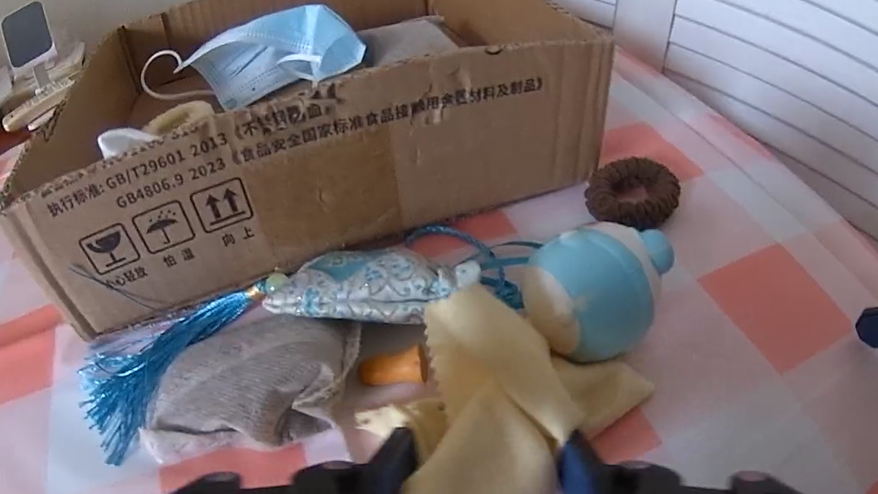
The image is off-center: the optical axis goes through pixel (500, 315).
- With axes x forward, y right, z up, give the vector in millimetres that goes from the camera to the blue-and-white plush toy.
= 160, 30, 5
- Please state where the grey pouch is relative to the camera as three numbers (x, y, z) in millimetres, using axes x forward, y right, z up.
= 155, -76, -19
